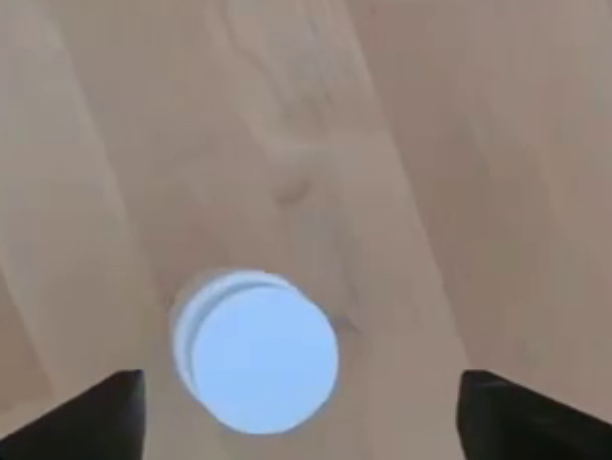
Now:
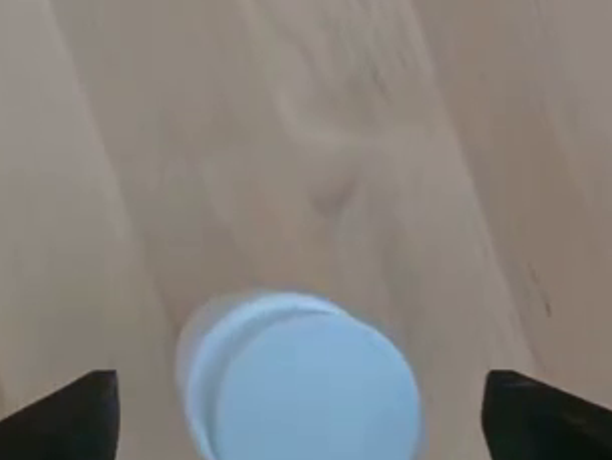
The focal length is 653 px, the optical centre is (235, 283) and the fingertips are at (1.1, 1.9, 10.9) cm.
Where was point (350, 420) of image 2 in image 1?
[286, 361]
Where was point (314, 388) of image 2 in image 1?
[260, 340]
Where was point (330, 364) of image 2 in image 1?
[271, 324]
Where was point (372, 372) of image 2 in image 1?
[303, 330]
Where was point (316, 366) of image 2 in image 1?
[261, 325]
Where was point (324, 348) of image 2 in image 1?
[266, 313]
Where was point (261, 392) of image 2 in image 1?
[224, 343]
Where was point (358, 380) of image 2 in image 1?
[291, 334]
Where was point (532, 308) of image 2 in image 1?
[456, 279]
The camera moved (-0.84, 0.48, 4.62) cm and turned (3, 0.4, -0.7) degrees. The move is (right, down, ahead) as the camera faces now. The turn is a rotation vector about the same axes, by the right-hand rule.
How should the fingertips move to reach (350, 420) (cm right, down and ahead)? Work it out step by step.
In image 1: (286, 361)
Lens distortion: small
With the camera's turn undone = (286, 361) rotated by (-3, -0.4, 0.7) degrees = (281, 396)
Parallax in x = 281 - 350 = -69 px
Pixels from centre = 281 - 235 = 46 px
Depth = (focal length × move right - pixels from centre × move ahead) / parallax = (653 × (-0.84) - 46 × 4.62) / (-69) = (-548.52 - 212.52) / (-69) = -761.04 / (-69) = 11.0 cm
Right of the camera = (x - centre x) × depth / focal length = (350 - 235) × 11.0 / 653 = 1.9 cm
Down from the camera = (y - centre y) × depth / focal length = (420 - 283) × 11.0 / 653 = 2.3 cm
Offset = (right, down, depth) - fingertips = (1.9, 2.3, 11.0) - (1.1, 1.9, 10.9) = (0.8, 0.4, 0.1) cm
Between the fingers? yes
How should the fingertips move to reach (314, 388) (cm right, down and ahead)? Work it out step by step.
In image 1: (260, 340)
Lens distortion: small
With the camera's turn undone = (260, 340) rotated by (-3, -0.4, 0.7) degrees = (255, 375)
Parallax in x = 255 - 314 = -59 px
Pixels from centre = 255 - 235 = 20 px
Depth = (focal length × move right - pixels from centre × move ahead) / parallax = (653 × (-0.84) - 20 × 4.62) / (-59) = (-548.52 - 92.4) / (-59) = -640.92 / (-59) = 10.9 cm
Right of the camera = (x - centre x) × depth / focal length = (314 - 235) × 10.9 / 653 = 1.3 cm
Down from the camera = (y - centre y) × depth / focal length = (388 - 283) × 10.9 / 653 = 1.8 cm
Offset = (right, down, depth) - fingertips = (1.3, 1.8, 10.9) - (1.1, 1.9, 10.9) = (0.2, -0.1, 0.0) cm
Between the fingers? yes
